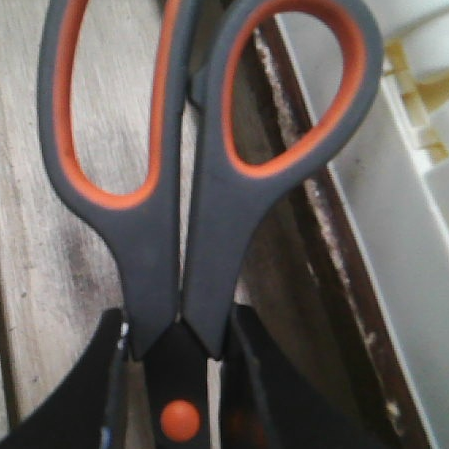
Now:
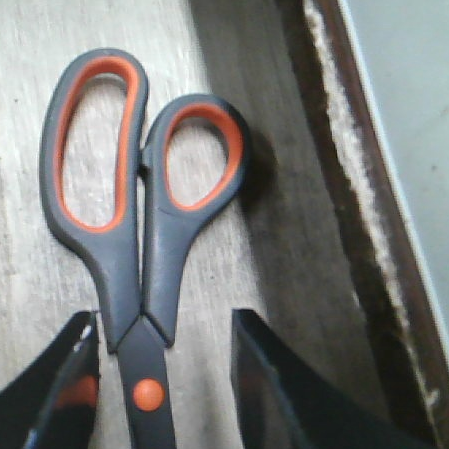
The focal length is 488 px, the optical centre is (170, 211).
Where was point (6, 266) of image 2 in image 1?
[25, 262]
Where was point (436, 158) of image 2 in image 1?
[358, 156]
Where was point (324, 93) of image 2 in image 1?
[275, 110]
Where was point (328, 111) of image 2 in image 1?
[279, 124]
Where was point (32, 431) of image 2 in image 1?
on the gripper
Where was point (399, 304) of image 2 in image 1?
[337, 270]
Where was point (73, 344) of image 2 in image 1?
on the gripper
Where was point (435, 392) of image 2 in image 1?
[368, 336]
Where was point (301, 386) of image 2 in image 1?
on the gripper
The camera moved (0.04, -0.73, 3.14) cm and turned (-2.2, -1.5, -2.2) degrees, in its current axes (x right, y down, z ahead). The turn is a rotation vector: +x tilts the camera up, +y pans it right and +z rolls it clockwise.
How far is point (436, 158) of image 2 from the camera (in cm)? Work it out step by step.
Match in image 1: (358, 156)
Lens distortion: small
Corrected for the turn = (358, 156) rotated by (2.2, 1.5, 2.2) degrees = (376, 144)
Parallax in x = 376 − 436 = -60 px
Pixels from centre = 376 − 170 = 206 px
Depth = (focal length × move right − pixels from centre × move ahead) / parallax = (488 × 0.04 − 206 × 3.14) / (-60) = (19.52 − 646.84) / (-60) = -627.32 / (-60) = 10.5 cm
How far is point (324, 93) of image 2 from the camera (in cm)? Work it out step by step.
Match in image 1: (275, 110)
Lens distortion: small
Corrected for the turn = (275, 110) rotated by (2.2, 1.5, 2.2) degrees = (294, 94)
Parallax in x = 294 − 324 = -30 px
Pixels from centre = 294 − 170 = 124 px
Depth = (focal length × move right − pixels from centre × move ahead) / parallax = (488 × 0.04 − 124 × 3.14) / (-30) = (19.52 − 389.36) / (-30) = -369.84 / (-30) = 12.3 cm
